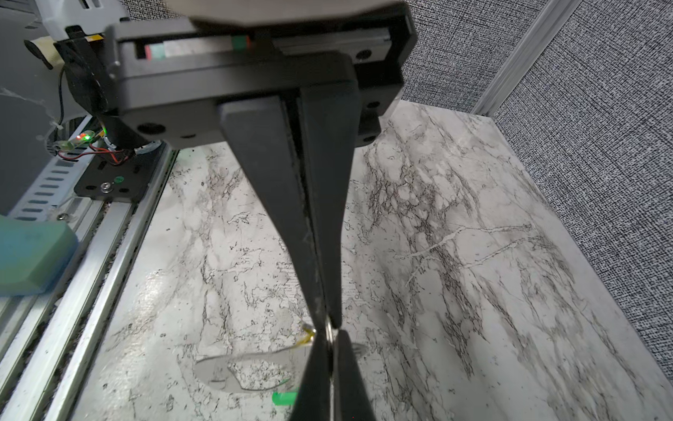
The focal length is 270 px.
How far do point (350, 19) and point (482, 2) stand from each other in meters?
0.684

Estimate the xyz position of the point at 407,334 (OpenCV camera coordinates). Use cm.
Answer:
(8.5, 13.8, 33.0)

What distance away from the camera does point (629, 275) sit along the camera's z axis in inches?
18.22

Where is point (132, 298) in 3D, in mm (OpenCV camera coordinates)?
(-210, 84, 277)

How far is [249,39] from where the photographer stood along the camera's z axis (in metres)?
0.083

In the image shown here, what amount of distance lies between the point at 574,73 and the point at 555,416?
23.82 inches

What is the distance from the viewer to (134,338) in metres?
0.259

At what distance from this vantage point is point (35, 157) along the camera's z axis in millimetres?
331

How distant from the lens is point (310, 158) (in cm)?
8.6

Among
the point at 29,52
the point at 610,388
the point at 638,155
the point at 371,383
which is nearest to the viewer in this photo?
the point at 371,383

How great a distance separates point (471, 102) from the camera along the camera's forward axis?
2.487 feet

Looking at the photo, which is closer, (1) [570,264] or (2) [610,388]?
(2) [610,388]

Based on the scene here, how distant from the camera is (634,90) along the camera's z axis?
1.521 feet

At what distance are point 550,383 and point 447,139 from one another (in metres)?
0.433

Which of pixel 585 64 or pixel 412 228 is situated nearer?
pixel 412 228

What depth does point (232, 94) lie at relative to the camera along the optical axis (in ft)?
0.255

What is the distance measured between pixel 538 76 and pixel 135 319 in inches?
34.53
